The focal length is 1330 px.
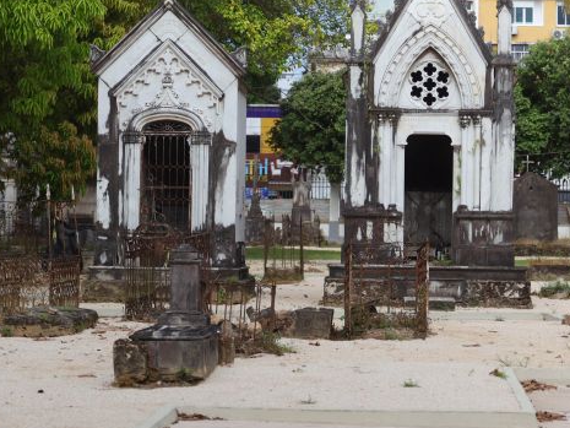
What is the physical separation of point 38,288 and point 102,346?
422 centimetres

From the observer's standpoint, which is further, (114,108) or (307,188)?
(307,188)

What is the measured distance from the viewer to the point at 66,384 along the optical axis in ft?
37.8

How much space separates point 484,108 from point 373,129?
1.88 metres

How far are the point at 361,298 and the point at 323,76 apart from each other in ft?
148

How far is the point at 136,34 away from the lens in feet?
73.6

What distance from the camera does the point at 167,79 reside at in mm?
22329

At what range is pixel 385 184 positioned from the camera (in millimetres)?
22556

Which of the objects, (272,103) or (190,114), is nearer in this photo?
(190,114)

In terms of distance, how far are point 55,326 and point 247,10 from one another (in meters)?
20.6

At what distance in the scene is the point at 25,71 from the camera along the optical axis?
86.3 feet

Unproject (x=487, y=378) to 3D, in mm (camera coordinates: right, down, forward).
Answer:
(1857, 1511, 12368)

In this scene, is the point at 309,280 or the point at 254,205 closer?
the point at 309,280

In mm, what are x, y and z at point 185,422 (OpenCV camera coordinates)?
(-738, 1552, 9876)

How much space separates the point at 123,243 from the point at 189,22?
3.90 metres

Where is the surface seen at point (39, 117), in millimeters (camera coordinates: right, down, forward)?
(-5125, -2028, 27613)

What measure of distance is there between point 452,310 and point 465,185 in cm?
273

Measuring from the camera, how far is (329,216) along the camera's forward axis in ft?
208

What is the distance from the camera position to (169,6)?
881 inches

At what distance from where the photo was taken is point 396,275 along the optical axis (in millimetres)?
20150

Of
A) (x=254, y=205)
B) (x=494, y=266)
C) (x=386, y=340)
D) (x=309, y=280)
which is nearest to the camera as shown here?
(x=386, y=340)

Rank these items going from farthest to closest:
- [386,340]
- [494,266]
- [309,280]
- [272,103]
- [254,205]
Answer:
[272,103]
[254,205]
[309,280]
[494,266]
[386,340]

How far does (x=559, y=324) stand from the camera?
1911cm
